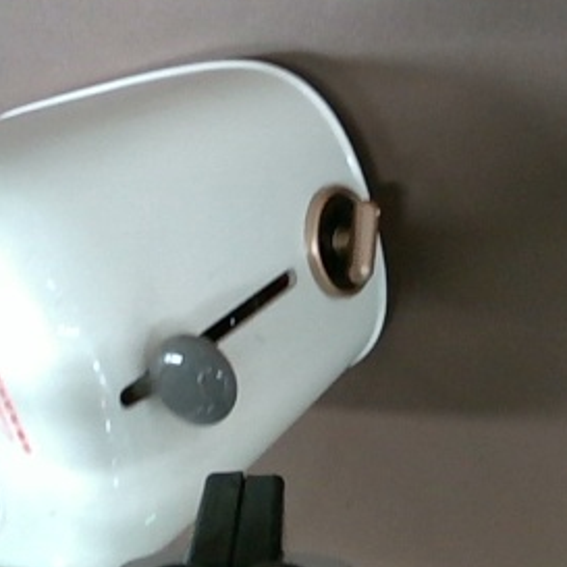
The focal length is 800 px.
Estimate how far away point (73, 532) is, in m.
0.212
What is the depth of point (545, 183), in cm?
27.6
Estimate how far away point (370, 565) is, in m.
0.393
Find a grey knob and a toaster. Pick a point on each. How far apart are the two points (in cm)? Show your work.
Grey knob: at (192, 370), depth ≈ 19.5 cm
Toaster: at (136, 264), depth ≈ 20.8 cm
Offset in the image plane ≈ 3.0 cm
Depth offset = 20.8 − 19.5 = 1.3 cm
Distance = √(offset in the image plane² + depth offset²) = √(3.0² + 1.3²) = 3.3 cm
